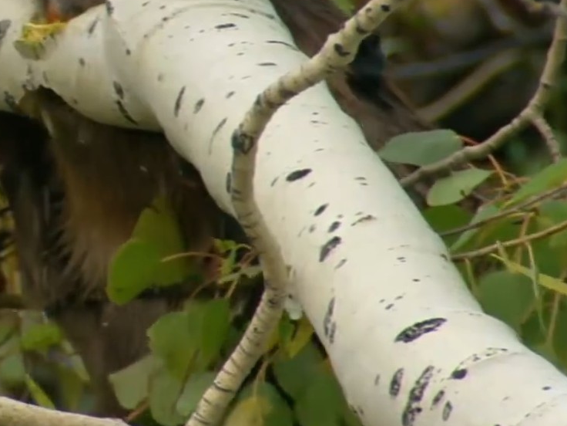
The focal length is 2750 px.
Is the green leaf seen at x=148, y=255 small enough across to fit a 0.091 metres opening? Format: JSON Answer: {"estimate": true}
